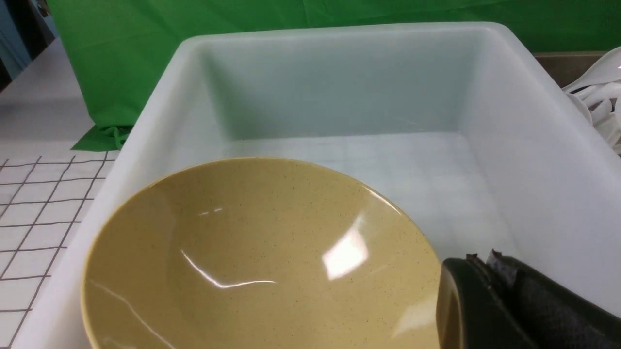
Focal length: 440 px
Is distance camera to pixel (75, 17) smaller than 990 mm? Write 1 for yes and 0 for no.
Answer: 1
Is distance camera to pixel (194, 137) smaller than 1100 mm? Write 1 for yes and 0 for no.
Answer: 1
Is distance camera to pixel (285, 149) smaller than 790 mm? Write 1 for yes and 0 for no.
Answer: 1
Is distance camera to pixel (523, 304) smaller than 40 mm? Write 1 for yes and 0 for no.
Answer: 0
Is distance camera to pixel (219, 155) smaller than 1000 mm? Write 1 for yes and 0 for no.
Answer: 1
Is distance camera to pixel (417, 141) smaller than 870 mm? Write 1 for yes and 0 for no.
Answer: 1
